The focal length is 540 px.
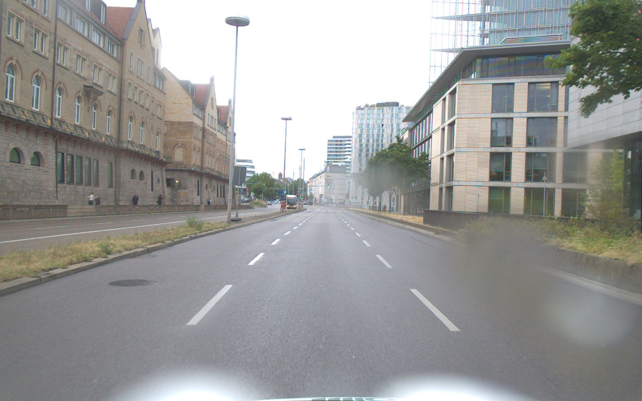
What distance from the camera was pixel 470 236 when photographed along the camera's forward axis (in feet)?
63.3

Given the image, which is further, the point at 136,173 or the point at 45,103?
the point at 136,173

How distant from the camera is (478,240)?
1827cm

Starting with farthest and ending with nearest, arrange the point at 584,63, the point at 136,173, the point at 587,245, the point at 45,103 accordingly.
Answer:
the point at 136,173 → the point at 45,103 → the point at 584,63 → the point at 587,245

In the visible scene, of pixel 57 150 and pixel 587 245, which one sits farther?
pixel 57 150

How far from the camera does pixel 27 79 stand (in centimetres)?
3758

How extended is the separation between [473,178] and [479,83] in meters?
10.3

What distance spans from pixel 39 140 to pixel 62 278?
33543 millimetres

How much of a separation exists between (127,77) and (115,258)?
46241mm

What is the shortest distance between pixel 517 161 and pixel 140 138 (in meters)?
41.3

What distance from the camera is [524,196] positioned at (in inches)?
2327

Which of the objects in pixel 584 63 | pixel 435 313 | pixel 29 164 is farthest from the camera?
pixel 29 164

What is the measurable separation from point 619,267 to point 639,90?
877 centimetres

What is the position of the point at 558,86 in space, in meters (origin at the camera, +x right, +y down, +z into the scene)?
(6.91, -3.14, 16.08)

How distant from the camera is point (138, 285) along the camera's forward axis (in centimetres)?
943

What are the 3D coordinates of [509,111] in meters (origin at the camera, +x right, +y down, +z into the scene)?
(20.40, -9.15, 60.08)

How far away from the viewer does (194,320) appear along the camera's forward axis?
6.69 metres

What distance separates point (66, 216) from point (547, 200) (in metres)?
47.1

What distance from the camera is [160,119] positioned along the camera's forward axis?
2644 inches

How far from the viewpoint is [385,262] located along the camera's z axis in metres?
13.5

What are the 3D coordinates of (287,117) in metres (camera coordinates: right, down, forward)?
(-5.24, -10.21, 72.40)

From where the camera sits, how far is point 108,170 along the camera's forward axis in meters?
51.3
